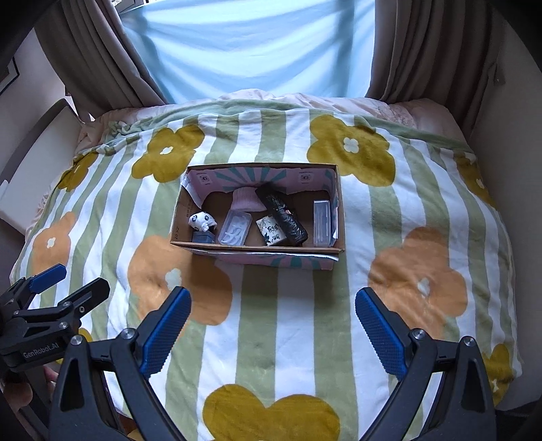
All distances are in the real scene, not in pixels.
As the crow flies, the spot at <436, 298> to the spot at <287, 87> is 38.5 inches.
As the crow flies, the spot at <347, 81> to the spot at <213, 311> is 40.6 inches.
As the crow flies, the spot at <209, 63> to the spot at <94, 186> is 28.6 inches.
